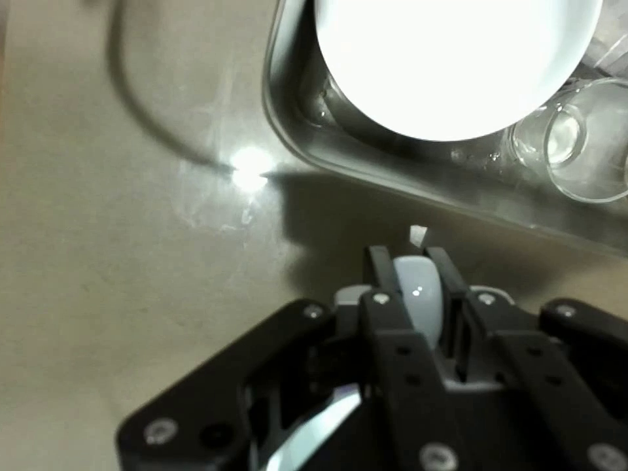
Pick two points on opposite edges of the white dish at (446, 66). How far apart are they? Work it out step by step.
Actual span: about 14.0 cm
Edges: (330, 70), (572, 70)
Span in pixels = 572 - 330 = 242 px
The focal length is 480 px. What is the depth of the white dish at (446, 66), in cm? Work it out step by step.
Depth = focal length * actual span / span in pixels = 480 * 14.0 / 242 = 27.8 cm
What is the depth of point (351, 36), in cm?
28.5
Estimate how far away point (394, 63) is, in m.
0.288
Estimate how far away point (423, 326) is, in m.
0.150
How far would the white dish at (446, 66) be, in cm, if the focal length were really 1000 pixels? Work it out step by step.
Depth = focal length * actual span / span in pixels = 1000 * 14.0 / 242 = 57.9 cm
